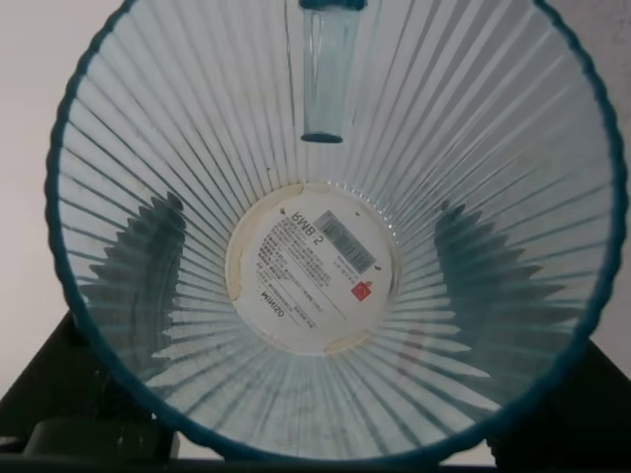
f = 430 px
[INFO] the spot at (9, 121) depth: 0.313 metres
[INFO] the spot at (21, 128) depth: 0.315 metres
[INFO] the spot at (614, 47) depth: 0.355 metres
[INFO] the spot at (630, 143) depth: 0.391 metres
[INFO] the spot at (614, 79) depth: 0.371 metres
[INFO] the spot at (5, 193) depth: 0.312 metres
